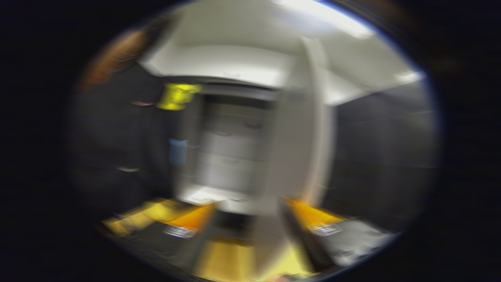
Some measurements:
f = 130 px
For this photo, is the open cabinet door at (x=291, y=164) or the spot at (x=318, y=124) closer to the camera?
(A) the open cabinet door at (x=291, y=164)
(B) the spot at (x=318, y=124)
(B) the spot at (x=318, y=124)
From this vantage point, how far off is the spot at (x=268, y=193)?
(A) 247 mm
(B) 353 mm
(B) 353 mm
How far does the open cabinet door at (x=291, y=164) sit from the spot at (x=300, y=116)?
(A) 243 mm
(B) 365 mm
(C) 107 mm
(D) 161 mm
(C) 107 mm
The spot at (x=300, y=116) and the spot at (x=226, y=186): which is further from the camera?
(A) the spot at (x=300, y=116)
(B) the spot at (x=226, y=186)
(B) the spot at (x=226, y=186)
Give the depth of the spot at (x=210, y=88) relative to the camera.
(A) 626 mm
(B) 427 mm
(A) 626 mm
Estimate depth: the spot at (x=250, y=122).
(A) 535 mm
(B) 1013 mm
(B) 1013 mm
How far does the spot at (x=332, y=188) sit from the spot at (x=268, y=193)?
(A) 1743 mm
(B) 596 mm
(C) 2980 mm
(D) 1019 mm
(D) 1019 mm
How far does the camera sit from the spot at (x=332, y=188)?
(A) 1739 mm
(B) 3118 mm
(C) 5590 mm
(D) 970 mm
(D) 970 mm
